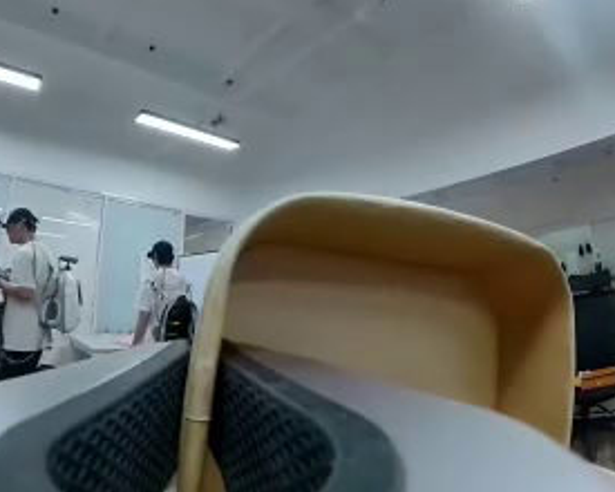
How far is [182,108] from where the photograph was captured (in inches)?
158.87

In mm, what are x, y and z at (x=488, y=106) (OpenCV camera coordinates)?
(1866, -1293, 3207)

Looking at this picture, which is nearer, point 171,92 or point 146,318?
point 146,318

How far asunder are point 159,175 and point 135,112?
0.956 metres

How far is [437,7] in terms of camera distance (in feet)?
9.690

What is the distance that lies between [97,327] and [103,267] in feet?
2.396

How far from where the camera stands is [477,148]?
328.9cm

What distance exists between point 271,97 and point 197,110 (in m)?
1.024

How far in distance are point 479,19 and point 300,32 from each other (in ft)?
6.414

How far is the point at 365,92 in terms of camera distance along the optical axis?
406.8cm

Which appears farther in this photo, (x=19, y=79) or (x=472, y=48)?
(x=472, y=48)

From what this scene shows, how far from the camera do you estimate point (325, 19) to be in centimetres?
304.2

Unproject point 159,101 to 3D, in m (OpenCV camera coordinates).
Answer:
(-1.848, -1.855, 3.815)

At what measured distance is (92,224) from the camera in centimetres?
352.6

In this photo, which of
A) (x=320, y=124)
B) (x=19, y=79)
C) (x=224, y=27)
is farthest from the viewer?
(x=320, y=124)

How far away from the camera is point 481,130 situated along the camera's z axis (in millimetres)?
3259

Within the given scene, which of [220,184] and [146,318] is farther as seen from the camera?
[220,184]

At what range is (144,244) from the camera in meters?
4.025

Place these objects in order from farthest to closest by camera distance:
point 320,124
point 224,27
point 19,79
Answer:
1. point 320,124
2. point 224,27
3. point 19,79

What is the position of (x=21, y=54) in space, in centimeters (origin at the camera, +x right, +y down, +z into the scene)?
(-301.9, -203.3, 242.2)

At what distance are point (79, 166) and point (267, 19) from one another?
2.829 m

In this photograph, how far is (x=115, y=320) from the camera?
3.637 m

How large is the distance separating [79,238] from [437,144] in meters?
4.151
